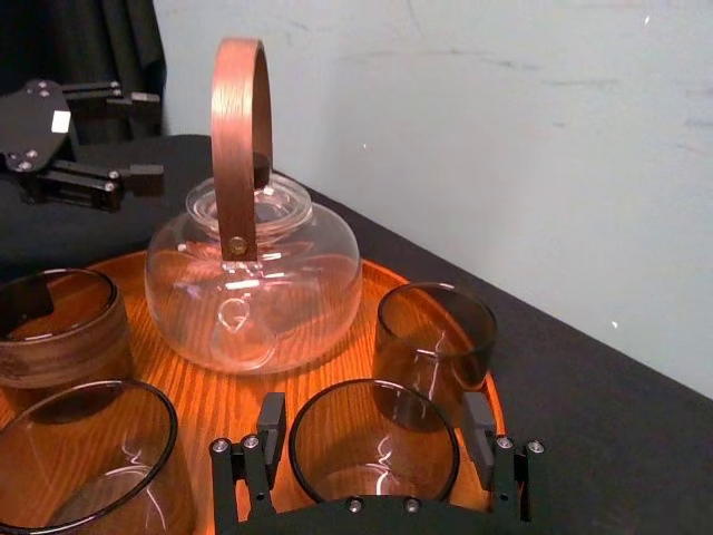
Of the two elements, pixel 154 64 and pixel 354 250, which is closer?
pixel 354 250

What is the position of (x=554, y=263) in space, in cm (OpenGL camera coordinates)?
(15.4, 0.8, -34.6)

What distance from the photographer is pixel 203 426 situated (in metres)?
0.238

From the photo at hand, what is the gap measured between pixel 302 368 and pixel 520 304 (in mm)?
191

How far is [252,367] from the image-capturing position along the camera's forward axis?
0.809 ft

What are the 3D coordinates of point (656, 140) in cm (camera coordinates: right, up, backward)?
(18.5, 8.3, -27.0)

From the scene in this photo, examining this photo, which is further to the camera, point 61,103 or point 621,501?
point 61,103

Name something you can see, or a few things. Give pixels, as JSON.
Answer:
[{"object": "smoky brown glass", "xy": [373, 440]}]

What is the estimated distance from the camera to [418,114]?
405 mm

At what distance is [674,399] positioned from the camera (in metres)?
0.277

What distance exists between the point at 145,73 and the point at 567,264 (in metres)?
0.825

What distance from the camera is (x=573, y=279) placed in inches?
13.28

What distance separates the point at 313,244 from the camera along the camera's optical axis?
10.35 inches

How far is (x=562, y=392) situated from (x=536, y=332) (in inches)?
2.37

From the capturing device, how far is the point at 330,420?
200 millimetres

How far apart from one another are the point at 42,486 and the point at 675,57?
1.270ft

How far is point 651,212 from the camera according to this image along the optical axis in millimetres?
283

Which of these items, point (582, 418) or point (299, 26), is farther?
point (299, 26)
